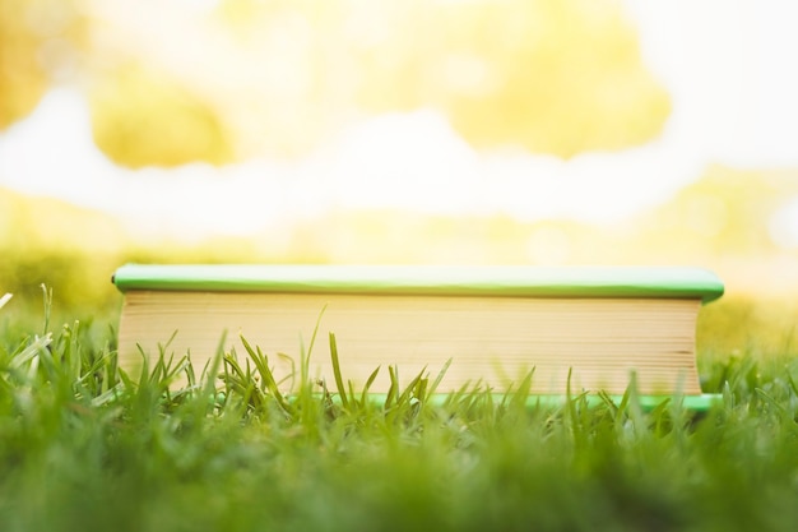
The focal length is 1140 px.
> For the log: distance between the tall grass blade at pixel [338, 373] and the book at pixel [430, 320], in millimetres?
About 47 mm.
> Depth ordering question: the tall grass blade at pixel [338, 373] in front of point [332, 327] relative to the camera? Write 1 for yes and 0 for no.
1
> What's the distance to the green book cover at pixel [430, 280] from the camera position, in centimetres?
About 28.9 cm.
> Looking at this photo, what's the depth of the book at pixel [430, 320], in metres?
About 0.293 m.
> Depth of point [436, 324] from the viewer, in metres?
About 0.293 m.
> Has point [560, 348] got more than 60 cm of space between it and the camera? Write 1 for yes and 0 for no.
0
